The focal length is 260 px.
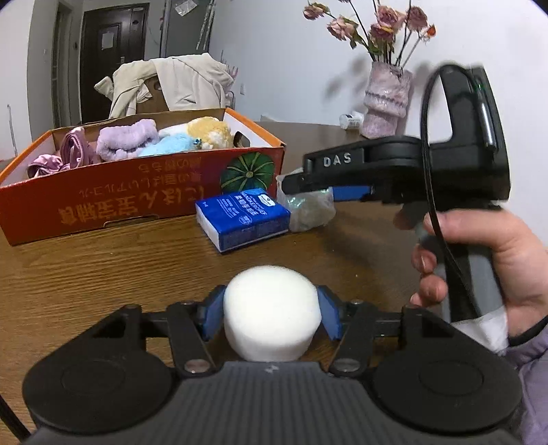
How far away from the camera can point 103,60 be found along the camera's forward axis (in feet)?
9.323

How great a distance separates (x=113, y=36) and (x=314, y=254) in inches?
189.74

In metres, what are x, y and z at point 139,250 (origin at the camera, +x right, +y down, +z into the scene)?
(-0.117, 0.019, 0.202)

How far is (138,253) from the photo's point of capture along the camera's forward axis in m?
0.199

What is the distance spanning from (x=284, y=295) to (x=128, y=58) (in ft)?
15.666

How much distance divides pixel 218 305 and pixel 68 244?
18.6cm

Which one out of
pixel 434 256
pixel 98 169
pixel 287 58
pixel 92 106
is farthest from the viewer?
pixel 92 106

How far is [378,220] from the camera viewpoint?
0.298 m

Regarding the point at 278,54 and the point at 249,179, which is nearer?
the point at 249,179

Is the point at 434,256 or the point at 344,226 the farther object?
the point at 344,226

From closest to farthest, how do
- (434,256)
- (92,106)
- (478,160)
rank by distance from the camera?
(478,160)
(434,256)
(92,106)

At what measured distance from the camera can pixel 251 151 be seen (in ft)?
0.783

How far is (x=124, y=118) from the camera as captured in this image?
33.4 centimetres

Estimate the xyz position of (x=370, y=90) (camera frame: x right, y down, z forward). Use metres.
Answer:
(0.275, -0.392, 0.613)

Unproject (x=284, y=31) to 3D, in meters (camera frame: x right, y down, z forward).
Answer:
(0.061, -1.075, 1.089)

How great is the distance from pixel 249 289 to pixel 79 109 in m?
4.907

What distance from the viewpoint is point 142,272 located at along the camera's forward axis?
183 mm

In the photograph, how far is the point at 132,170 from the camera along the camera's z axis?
0.640 ft

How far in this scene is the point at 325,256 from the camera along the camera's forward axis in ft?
0.755

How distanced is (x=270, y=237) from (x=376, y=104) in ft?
1.923

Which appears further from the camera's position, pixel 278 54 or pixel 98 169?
pixel 278 54

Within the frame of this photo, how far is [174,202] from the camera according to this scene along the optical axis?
0.237 m

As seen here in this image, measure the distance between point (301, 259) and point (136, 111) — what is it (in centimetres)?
101.7
